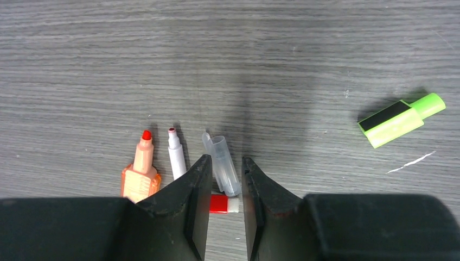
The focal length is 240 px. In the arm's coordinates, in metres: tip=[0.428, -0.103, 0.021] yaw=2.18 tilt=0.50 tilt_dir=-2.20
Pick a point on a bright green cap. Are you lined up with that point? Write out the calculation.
Bright green cap: pixel (430, 104)
Spot straight below the gripper: (226, 160)
Offset right in the image ≈ 0.098 m
Offset up in the image ≈ 0.045 m
Image right, in the arm's axes = (cos(yaw), sin(yaw)) = (cos(2.18), sin(2.18)) = (-0.572, 0.820)
Image up, in the arm's axes = (-sin(yaw), cos(yaw)) = (-0.820, -0.572)
Move = offset right × image right + offset up × image up = 0.098 × (-0.572, 0.820) + 0.045 × (-0.820, -0.572) = (-0.093, 0.055) m
Goal = tip + move = (0.428, -0.103) + (-0.093, 0.055) = (0.335, -0.048) m
Distance to move = √((-0.093)² + 0.055²) = 0.108 m
Lined up (within 0.02 m)? 0.108 ≥ 0.02, so no
